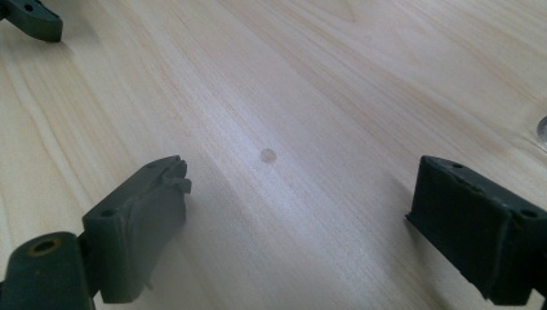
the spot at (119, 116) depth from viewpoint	12 cm.
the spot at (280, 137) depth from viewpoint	12 cm.
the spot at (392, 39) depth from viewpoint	14 cm.
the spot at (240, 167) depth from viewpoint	11 cm.
